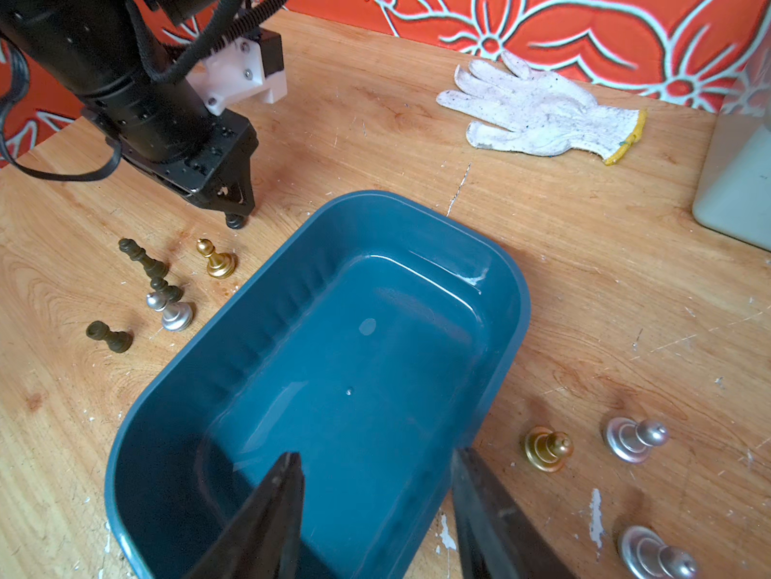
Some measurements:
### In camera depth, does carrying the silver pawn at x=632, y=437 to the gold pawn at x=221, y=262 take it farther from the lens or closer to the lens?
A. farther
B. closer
A

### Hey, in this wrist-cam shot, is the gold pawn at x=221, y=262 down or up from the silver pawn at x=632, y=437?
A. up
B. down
A

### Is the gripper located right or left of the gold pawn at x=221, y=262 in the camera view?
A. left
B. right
B

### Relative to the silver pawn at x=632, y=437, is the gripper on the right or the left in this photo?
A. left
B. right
A

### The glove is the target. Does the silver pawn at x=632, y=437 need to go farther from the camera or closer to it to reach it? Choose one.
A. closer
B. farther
B

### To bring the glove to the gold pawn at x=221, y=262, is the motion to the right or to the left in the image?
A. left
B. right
A

